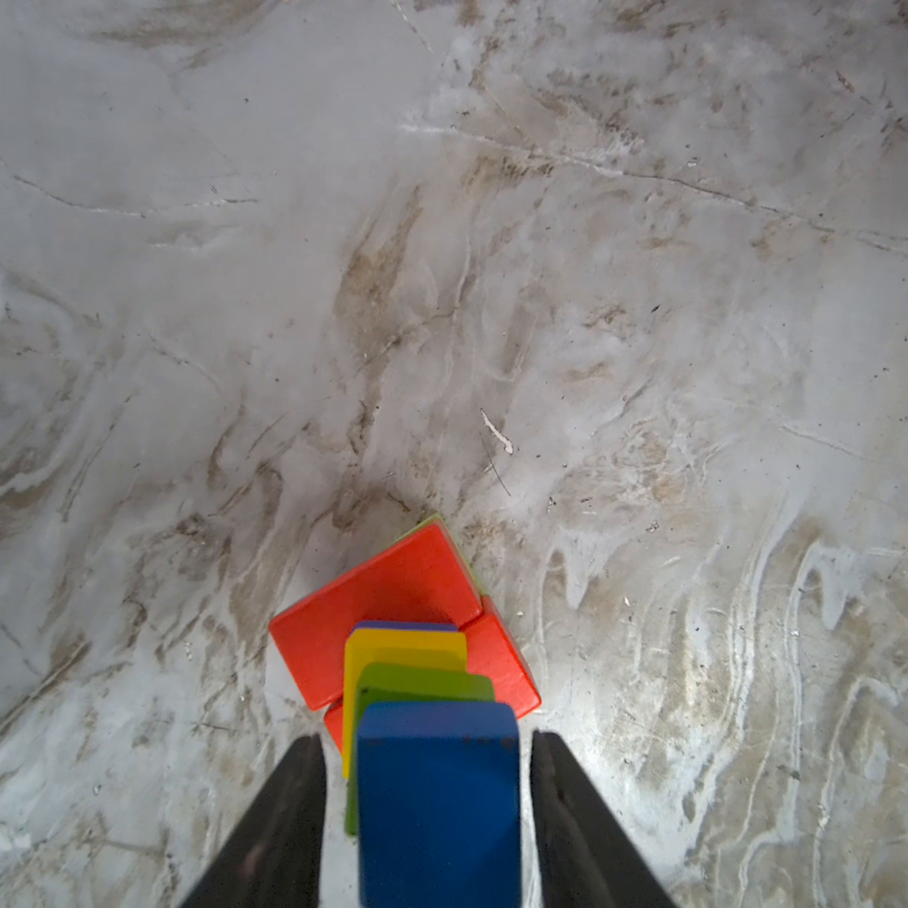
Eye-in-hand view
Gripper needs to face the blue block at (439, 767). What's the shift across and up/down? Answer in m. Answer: 0.002m to the right, 0.009m up
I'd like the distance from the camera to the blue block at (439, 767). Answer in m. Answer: 0.085m
